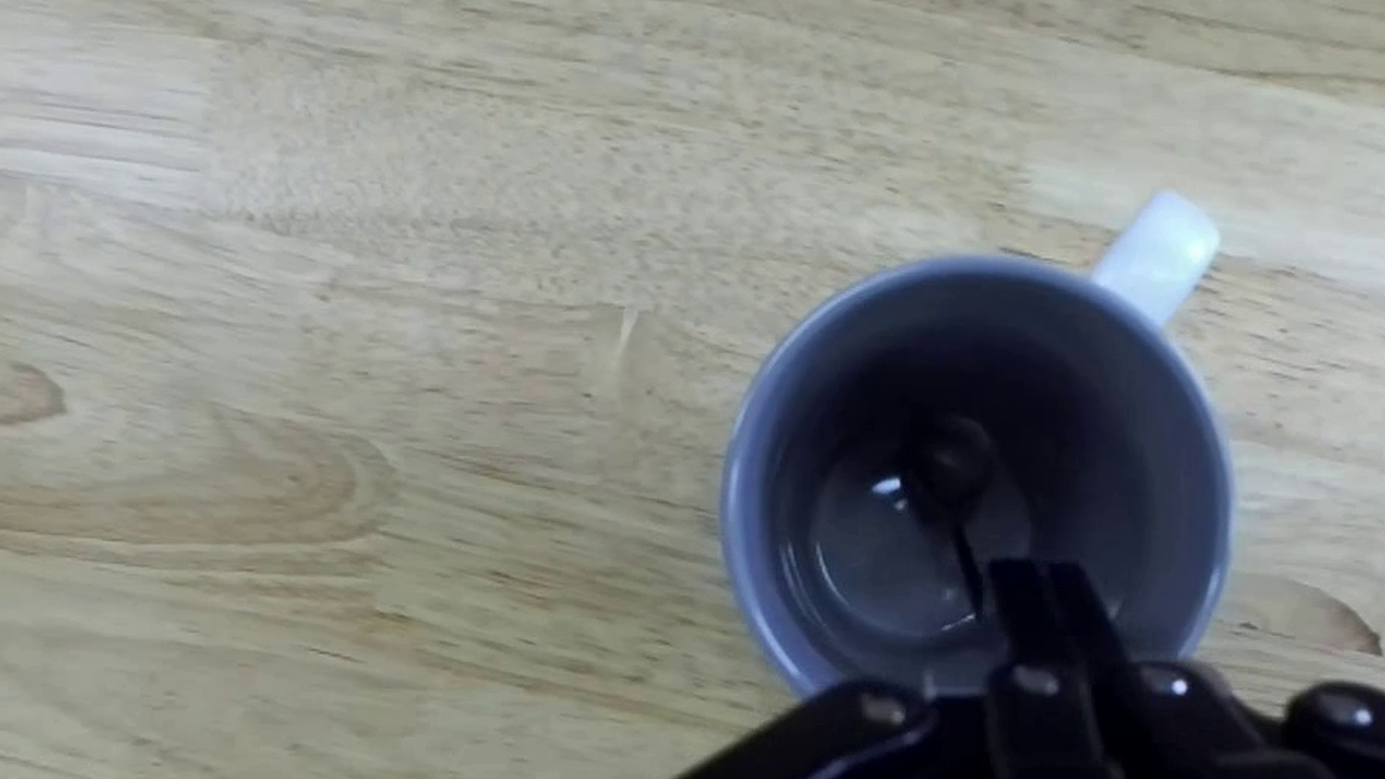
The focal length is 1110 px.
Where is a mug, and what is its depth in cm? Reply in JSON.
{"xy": [975, 425], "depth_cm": 29.0}
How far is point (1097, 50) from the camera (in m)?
0.314
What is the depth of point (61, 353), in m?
0.308
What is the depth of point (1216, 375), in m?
0.309
